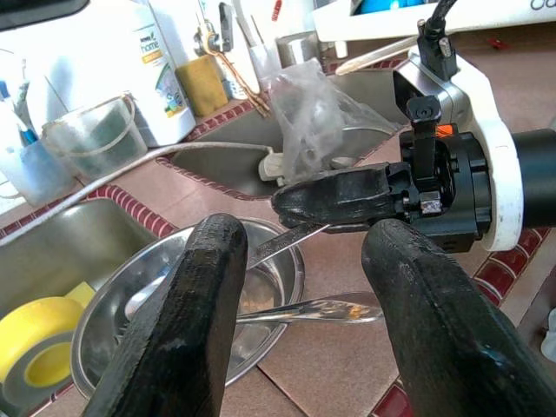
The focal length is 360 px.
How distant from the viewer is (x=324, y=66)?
689mm

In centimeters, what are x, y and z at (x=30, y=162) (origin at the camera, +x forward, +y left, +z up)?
(45.1, 32.2, 5.7)

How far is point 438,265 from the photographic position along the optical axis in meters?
0.073

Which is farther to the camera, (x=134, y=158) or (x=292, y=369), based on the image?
(x=134, y=158)

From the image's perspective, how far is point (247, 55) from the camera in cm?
60.4

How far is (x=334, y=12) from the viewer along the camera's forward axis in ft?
2.236

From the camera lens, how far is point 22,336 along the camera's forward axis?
36.7cm

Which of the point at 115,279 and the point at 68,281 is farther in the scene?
the point at 68,281

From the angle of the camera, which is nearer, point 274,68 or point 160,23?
point 160,23

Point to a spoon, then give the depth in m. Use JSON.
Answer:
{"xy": [316, 309], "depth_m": 0.185}

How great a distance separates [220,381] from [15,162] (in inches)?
19.82

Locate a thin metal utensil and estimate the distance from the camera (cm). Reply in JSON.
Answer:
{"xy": [281, 244], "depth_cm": 20.9}

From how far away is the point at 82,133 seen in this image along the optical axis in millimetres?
437

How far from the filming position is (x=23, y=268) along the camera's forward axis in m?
0.450

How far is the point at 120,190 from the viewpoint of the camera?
444 mm

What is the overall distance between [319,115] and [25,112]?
0.428m

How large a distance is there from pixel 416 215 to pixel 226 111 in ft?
1.648

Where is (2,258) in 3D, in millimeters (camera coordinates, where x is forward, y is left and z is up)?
(433, 345, -64)

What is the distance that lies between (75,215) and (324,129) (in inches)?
15.93
